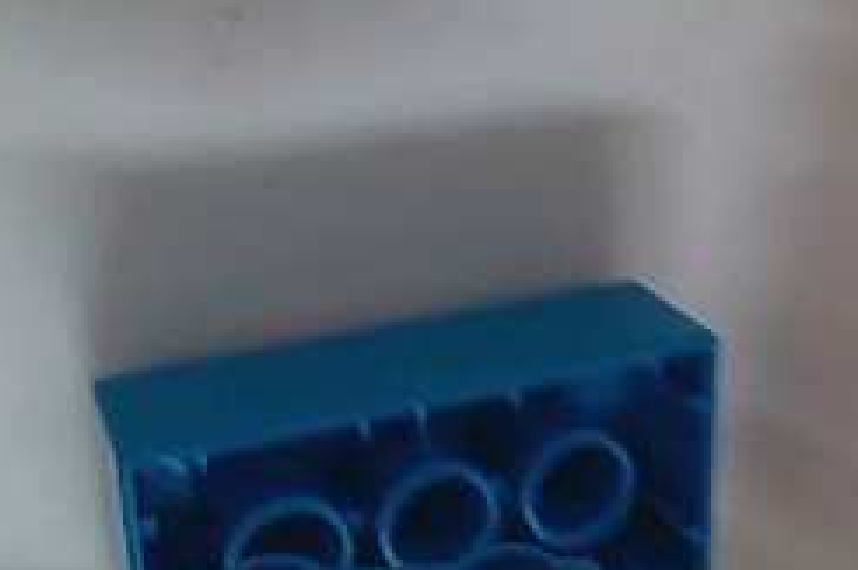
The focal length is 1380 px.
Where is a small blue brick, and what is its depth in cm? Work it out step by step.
Position in the image: (544, 417)
Edge pixels: (126, 536), (711, 427)
Size in pixels = sqrt((711 - 126)^2 + (536 - 427)^2) = 595 px
Real size: about 6.3 cm
Distance from the camera = focal length * real size / size in pixels = 1380 * 6.3 / 595 = 14.6 cm
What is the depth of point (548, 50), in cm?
15.5
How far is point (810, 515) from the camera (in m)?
0.162
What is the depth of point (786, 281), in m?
0.166
